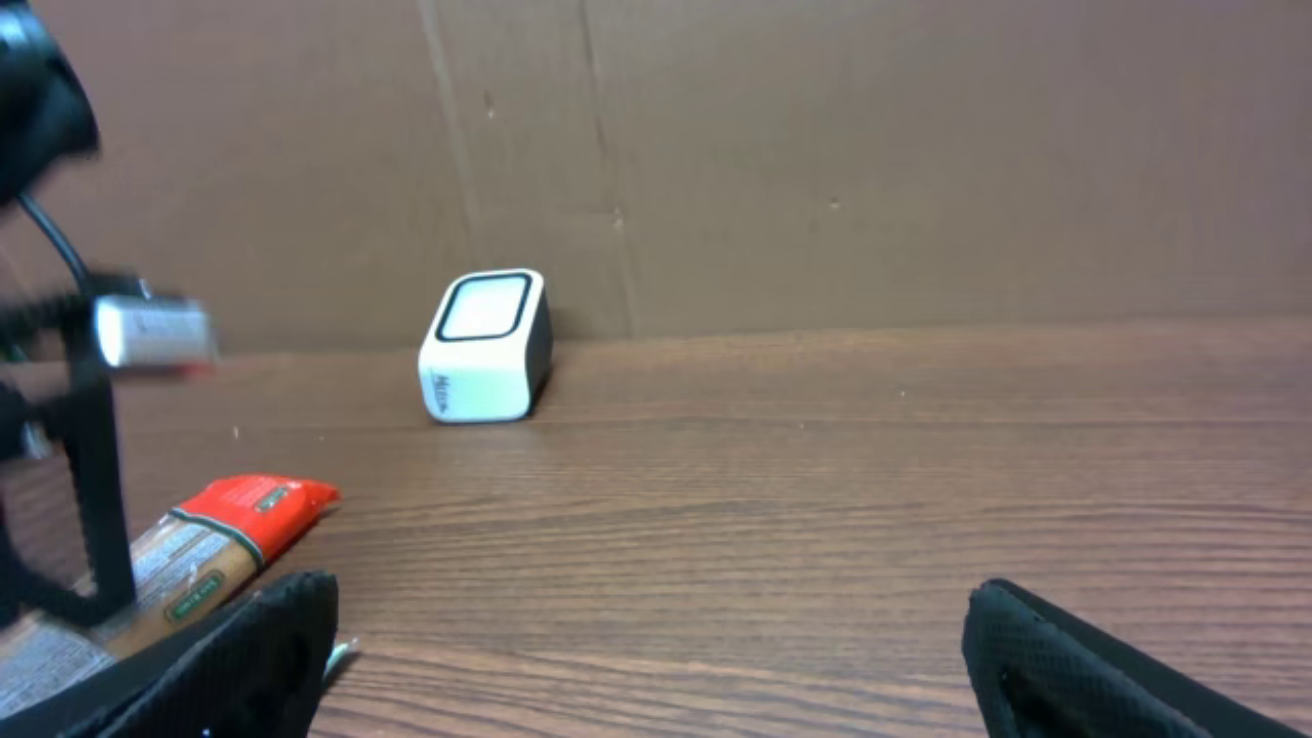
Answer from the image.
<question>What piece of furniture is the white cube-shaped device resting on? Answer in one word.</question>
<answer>Table</answer>
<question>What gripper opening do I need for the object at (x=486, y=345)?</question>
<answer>To fit around the object at (x=486, y=345), the fingers should spread 10.7 centimetres.</answer>
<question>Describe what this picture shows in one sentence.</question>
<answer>A white cube-shaped device with a dark-bordered square face sits on a brown wooden table, with a red-ended package and blurry black equipment at the left and two dark gripper fingers at the bottom.</answer>
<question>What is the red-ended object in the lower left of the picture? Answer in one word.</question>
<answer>Package</answer>
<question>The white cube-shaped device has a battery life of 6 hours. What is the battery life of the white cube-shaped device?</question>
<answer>6 hours</answer>
